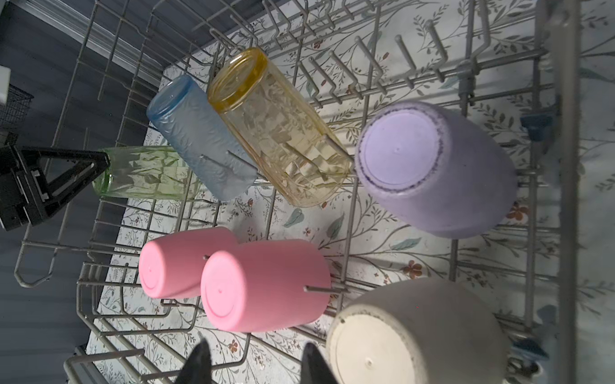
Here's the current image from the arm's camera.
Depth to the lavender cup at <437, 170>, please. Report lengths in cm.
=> about 16.6 cm
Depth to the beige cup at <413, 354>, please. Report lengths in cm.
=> about 14.8 cm
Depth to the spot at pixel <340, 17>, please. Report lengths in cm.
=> about 43.5 cm
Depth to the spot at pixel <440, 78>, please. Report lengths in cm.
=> about 32.1 cm
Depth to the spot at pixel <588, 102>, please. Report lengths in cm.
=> about 26.5 cm
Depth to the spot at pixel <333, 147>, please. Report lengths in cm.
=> about 29.4 cm
